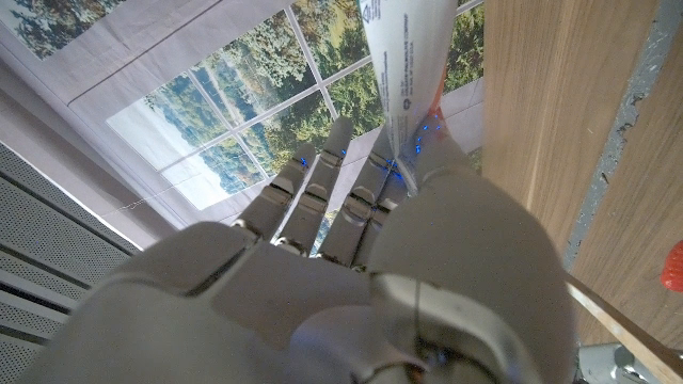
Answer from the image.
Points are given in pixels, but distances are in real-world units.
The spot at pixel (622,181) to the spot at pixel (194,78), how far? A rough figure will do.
Estimated: 23in.
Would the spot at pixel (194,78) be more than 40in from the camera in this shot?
No
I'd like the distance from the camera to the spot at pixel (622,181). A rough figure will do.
I'd say 10in.
